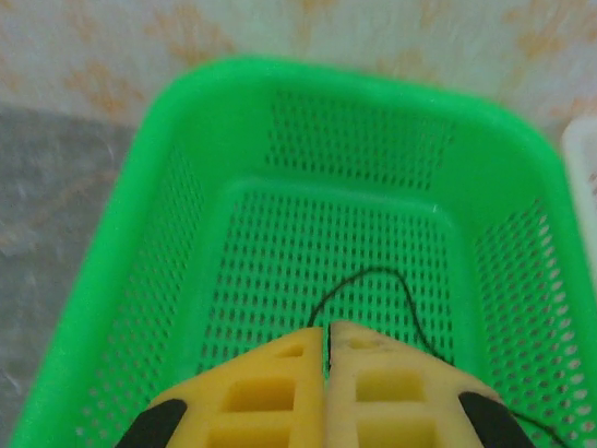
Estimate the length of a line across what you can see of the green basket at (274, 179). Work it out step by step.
Physical size ≈ 25.8 cm
Edge pixels: (88, 253), (582, 252)
Size in the image = √((582 − 88)² + (253 − 252)²) = 494 px
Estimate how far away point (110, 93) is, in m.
0.326
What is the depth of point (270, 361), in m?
0.074
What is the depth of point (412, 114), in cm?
29.6
